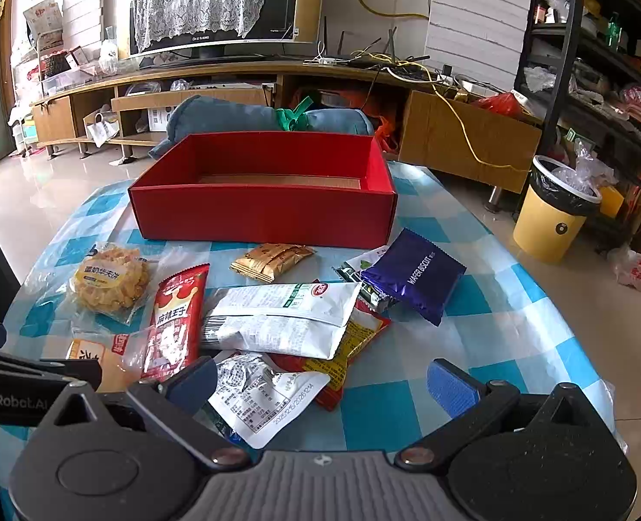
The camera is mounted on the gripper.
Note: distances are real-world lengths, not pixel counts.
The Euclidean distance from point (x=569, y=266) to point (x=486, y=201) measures 0.389 m.
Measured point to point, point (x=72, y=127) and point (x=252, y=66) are 1.044 m apart.
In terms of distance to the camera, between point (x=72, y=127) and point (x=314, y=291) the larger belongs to point (x=72, y=127).
